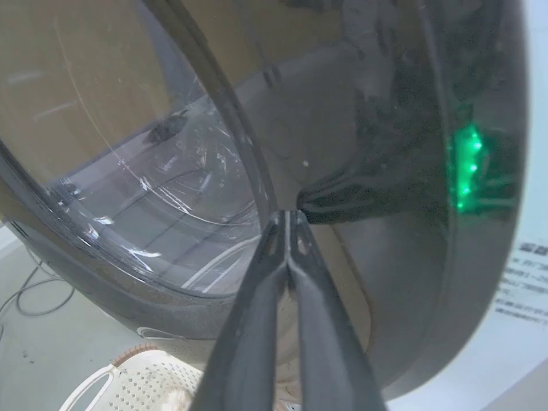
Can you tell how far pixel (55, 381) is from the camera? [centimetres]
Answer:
56.4
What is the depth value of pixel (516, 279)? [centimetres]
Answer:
11.6
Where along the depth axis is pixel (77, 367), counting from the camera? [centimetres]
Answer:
58.0
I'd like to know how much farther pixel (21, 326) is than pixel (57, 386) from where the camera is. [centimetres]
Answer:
11.2
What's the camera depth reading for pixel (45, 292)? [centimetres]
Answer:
74.0
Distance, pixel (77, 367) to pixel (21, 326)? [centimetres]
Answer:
22.4
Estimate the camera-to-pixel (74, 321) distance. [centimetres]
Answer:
66.4
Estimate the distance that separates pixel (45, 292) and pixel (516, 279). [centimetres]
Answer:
96.7
